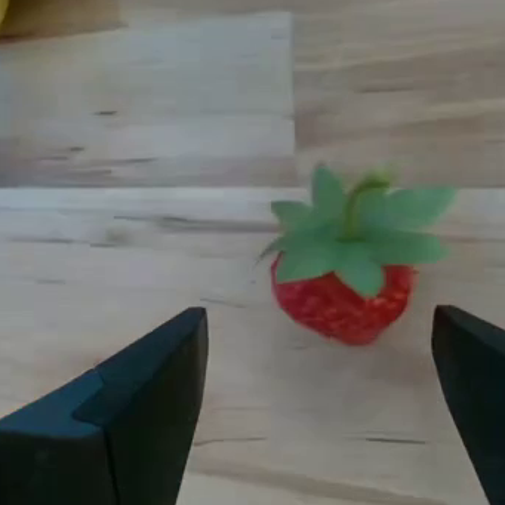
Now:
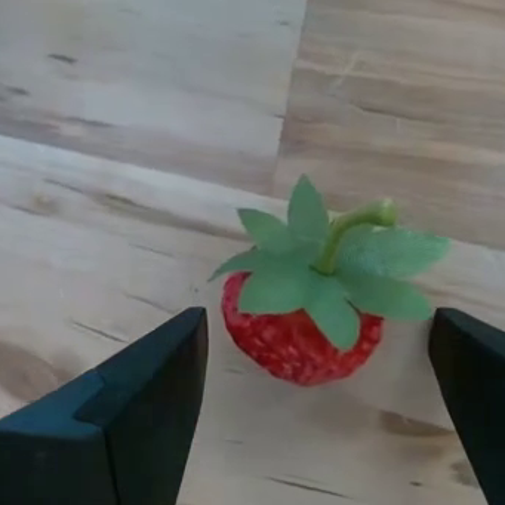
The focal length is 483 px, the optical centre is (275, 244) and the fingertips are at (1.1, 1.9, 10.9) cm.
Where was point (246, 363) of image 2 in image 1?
[302, 333]
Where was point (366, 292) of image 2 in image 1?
[387, 248]
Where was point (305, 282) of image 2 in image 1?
[332, 250]
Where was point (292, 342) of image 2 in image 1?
[332, 304]
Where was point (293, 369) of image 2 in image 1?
[340, 327]
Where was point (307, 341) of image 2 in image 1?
[344, 300]
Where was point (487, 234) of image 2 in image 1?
[496, 176]
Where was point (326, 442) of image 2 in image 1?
[392, 393]
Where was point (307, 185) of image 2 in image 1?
[324, 170]
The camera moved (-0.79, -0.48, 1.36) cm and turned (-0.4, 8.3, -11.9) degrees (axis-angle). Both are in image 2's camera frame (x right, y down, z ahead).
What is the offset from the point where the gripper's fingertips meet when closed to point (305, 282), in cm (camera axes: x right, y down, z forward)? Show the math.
Match in image 1: (332, 250)
Lens distortion: small
With the camera's turn undone = (332, 250) rotated by (0.4, -8.3, 11.9) degrees = (260, 251)
Disparity in x = 260 - 305 = -45 px
Pixels from centre = 260 - 275 = -15 px
Depth = (focal length × move right - pixels from centre × move ahead) / disparity = (483 × (-0.79) - (-15) × 1.36) / (-45) = (-381.57 - (-20.4)) / (-45) = -361.17 / (-45) = 8.0 cm
Right of the camera = (x - centre x) × depth / focal length = (305 - 275) × 8.0 / 483 = 0.5 cm
Down from the camera = (y - centre y) × depth / focal length = (282 - 244) × 8.0 / 483 = 0.6 cm
From the fingertips = (right, down, depth) - fingertips = (0.5, 0.6, 8.0) - (1.1, 1.9, 10.9) = (-0.6, -1.3, -2.9) cm
Would closing now pinch that exact spot? no
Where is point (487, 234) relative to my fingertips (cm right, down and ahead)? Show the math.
Match in image 1: (496, 176)
Lens distortion: small
With the camera's turn undone = (496, 176) rotated by (0.4, -8.3, 11.9) degrees = (426, 214)
Disparity in x = 426 - 487 = -61 px
Pixels from centre = 426 - 275 = 151 px
Depth = (focal length × move right - pixels from centre × move ahead) / disparity = (483 × (-0.79) - 151 × 1.36) / (-61) = (-381.57 - 205.36) / (-61) = -586.93 / (-61) = 9.6 cm
Right of the camera = (x - centre x) × depth / focal length = (487 - 275) × 9.6 / 483 = 4.2 cm
Down from the camera = (y - centre y) × depth / focal length = (234 - 244) × 9.6 / 483 = -0.2 cm
From the fingertips = (right, down, depth) - fingertips = (4.2, -0.2, 9.6) - (1.1, 1.9, 10.9) = (3.1, -2.1, -1.3) cm
Would closing now pinch that exact spot? no
